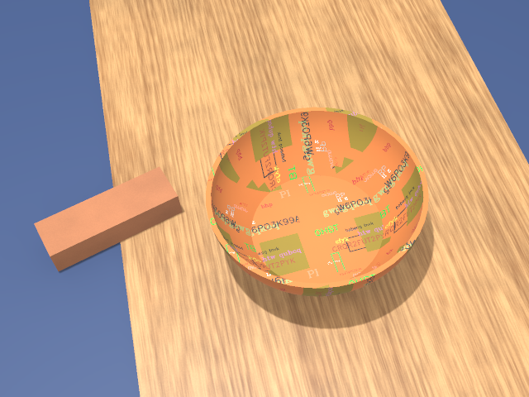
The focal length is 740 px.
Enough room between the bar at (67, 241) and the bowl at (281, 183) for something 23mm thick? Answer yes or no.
Yes
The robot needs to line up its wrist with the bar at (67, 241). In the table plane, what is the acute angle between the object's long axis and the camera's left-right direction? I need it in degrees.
29°
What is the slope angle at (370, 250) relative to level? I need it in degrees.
0°
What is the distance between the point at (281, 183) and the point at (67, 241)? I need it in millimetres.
146mm
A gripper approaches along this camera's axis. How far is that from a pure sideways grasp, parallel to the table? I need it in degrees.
54°
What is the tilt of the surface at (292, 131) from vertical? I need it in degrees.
21°
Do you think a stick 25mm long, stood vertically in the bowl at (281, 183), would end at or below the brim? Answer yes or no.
Yes
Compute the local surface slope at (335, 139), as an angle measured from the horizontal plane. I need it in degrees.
63°
